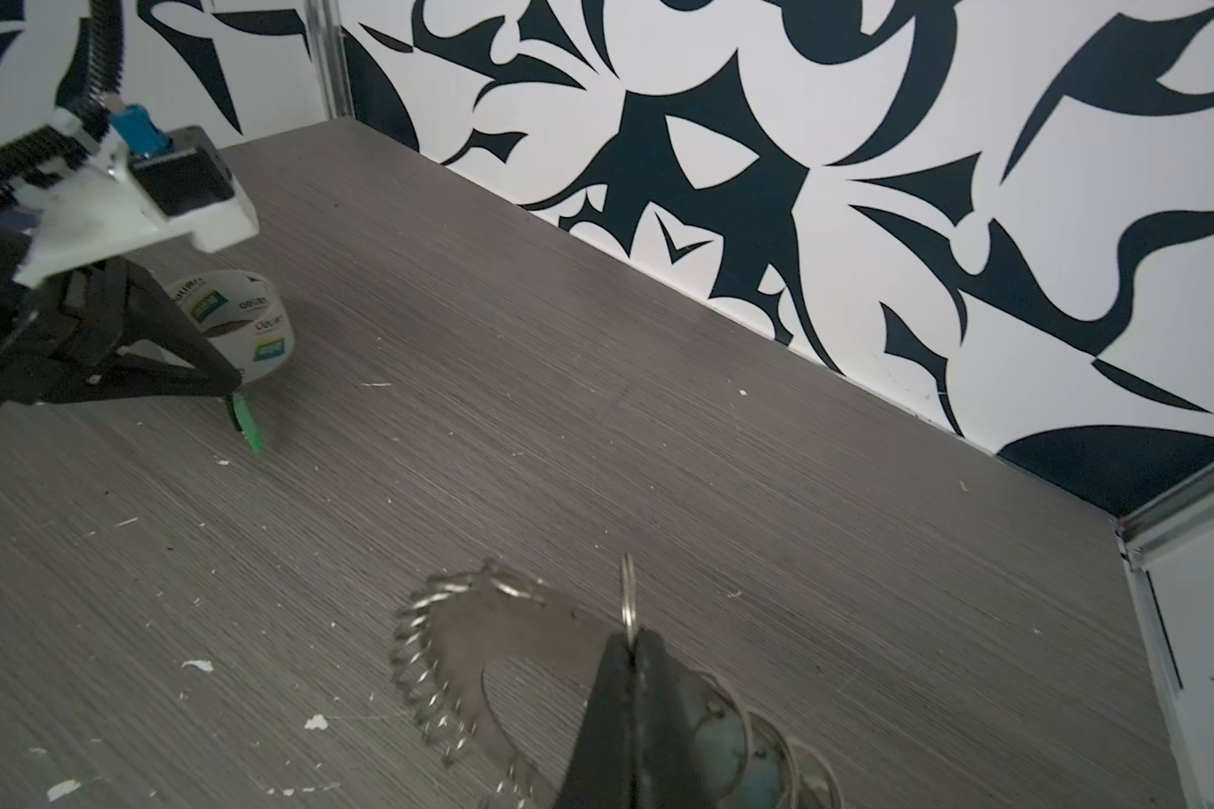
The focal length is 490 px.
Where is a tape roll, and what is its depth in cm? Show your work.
Position in the image: (230, 300)
Opposite edges: (206, 272), (283, 362)
Span in pixels = √((283 - 206)² + (362 - 272)²) = 118 px
Real span ≈ 9.7 cm
Distance from the camera = focal length · real span / span in pixels = 490 · 9.7 / 118 = 40.3 cm
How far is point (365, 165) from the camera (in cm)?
67.8
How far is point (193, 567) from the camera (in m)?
0.311
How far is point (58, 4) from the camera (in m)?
0.505
